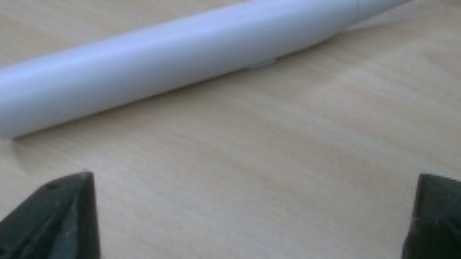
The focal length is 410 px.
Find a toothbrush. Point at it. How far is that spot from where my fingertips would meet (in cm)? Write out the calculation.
Where the fingertips would meet: at (246, 197), depth ≈ 11.2 cm
Toothbrush: at (193, 53), depth ≈ 15.6 cm
Ahead = object depth − fingertip depth = 15.6 − 11.2 = 4.4 cm
Right of the fingertips ≈ -1.7 cm
Down from the fingertips ≈ -5.1 cm
Straight-line distance = √(ahead² + right² + down²) = √(4.4² + (-1.7)² + (-5.1)²) = 6.9 cm
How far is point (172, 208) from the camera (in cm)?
14.2
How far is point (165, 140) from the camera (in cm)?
15.6
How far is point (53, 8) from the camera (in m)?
0.20
